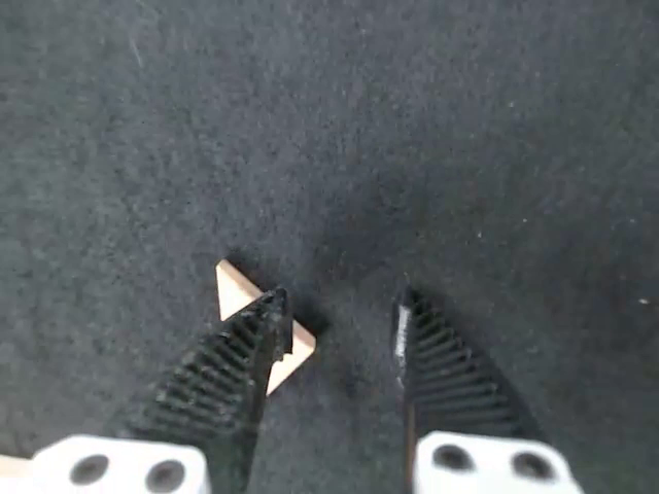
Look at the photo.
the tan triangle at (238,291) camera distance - 13 cm
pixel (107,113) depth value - 12 cm
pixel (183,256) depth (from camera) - 13 cm
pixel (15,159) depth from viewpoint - 12 cm
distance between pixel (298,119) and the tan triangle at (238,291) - 5 cm
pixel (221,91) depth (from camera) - 11 cm
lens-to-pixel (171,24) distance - 11 cm
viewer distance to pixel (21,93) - 12 cm
